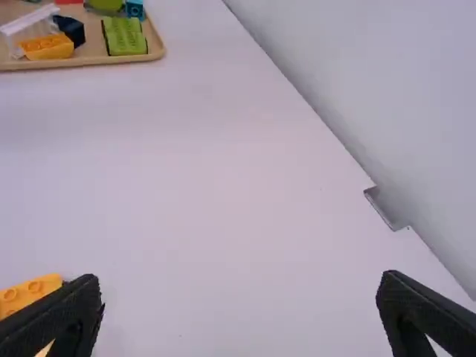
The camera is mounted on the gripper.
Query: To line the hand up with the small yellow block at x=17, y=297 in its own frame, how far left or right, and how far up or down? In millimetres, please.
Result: left: 170 mm, then down: 103 mm
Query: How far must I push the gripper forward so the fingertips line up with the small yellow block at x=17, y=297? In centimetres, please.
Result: 8.9 cm
